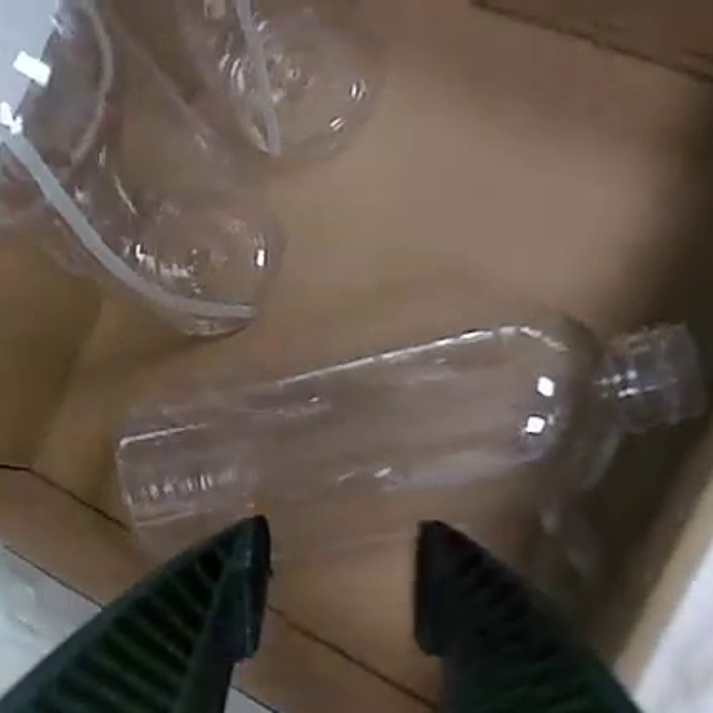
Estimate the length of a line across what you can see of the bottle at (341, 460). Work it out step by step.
True size ≈ 13.8 cm
Edges: (129, 510), (696, 378)
Apparent size = √((696 − 129)² + (510 − 378)²) = 582 px
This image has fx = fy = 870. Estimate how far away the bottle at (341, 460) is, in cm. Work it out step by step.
Depth = focal length × true size / apparent size = 870 × 13.8 / 582 = 20.6 cm
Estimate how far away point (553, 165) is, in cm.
20.4
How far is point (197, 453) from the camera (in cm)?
22.2
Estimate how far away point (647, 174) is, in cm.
19.6
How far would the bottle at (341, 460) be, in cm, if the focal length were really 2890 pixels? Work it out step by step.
Depth = focal length × true size / apparent size = 2890 × 13.8 / 582 = 68.5 cm
